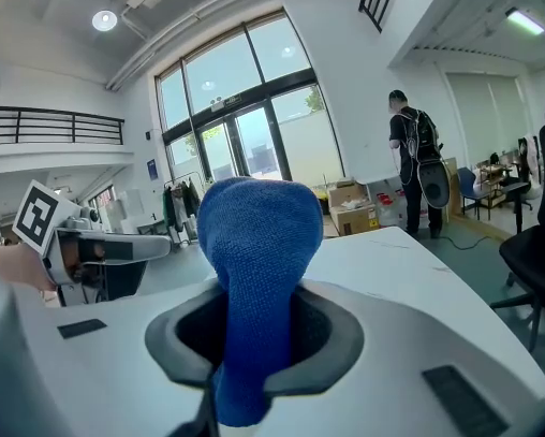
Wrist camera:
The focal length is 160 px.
| estimated 3D distance, the surface at <120, 157> to the surface at <128, 231> | 1.8 m |
| which farther the surface at <380, 224> or the surface at <120, 157> | the surface at <120, 157> |
| depth to the surface at <138, 63> | 2.0 m |
| the surface at <128, 231> depth | 3.0 m |
| farther of the surface at <158, 79> and the surface at <369, 163> | the surface at <158, 79> |
| 3D dist the surface at <138, 63> to the surface at <269, 141> | 3.8 m |
| the surface at <269, 141> camera range | 2.6 m |
| dist the surface at <158, 79> to the surface at <380, 224> | 5.4 m |
